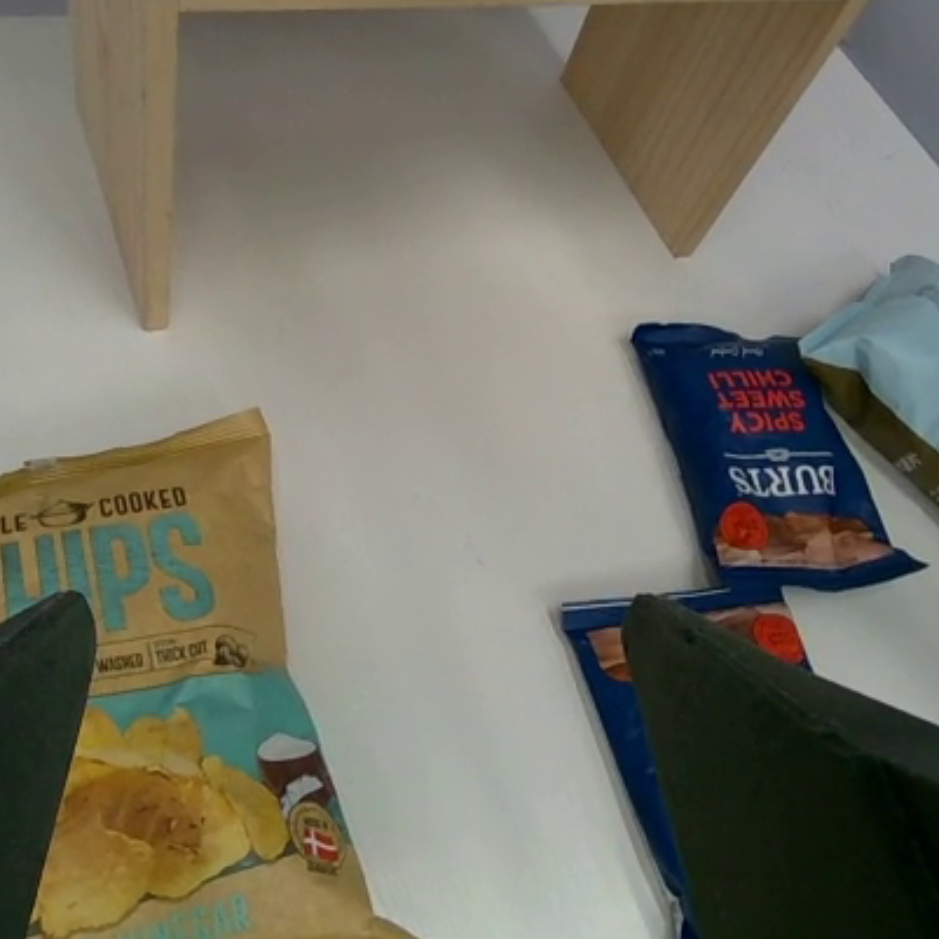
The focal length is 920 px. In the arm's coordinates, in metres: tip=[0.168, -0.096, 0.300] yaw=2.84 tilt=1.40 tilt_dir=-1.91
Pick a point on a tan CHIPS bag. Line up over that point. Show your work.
Tan CHIPS bag: at (200, 902)
Going straight down, the gripper lands at: (249, 856)
Offset right in the image ~ -0.016 m
Offset up in the image ~ -0.016 m
Image right, in the arm's axes = (cos(yaw), sin(yaw)) = (cos(2.84), sin(2.84)) = (-0.955, 0.297)
Image up, in the arm's axes = (-sin(yaw), cos(yaw)) = (-0.297, -0.955)
Move = offset right * image right + offset up * image up = -0.016 * (-0.955, 0.297) + (-0.016) * (-0.297, -0.955) = (0.020, 0.011) m
Goal = tip + move = (0.168, -0.096) + (0.020, 0.011) = (0.188, -0.085) m
Distance to move = sqrt(0.020**2 + 0.011**2) = 0.023 m
Lined up already (within 0.02 m)? 0.023 >= 0.02, so no
